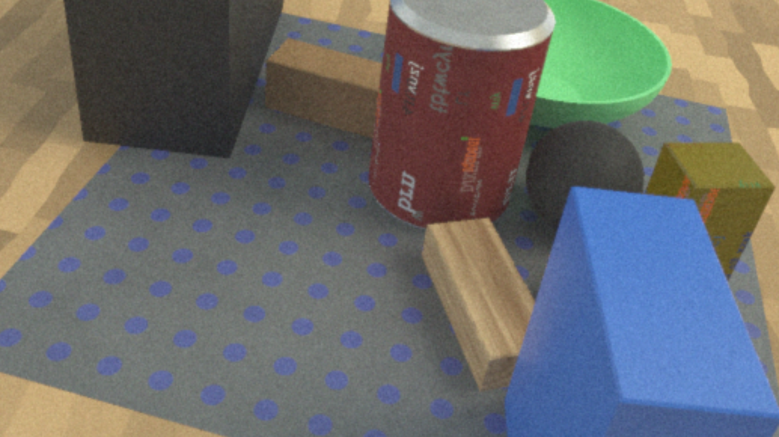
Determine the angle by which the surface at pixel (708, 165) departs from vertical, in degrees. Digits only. 90
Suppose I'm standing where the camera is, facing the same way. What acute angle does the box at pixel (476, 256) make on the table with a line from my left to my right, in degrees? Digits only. 74
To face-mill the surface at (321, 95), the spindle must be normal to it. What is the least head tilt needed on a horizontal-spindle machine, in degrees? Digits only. 0
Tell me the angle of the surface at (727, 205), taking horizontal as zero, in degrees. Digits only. 90
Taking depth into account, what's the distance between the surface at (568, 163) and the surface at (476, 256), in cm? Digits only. 6.3
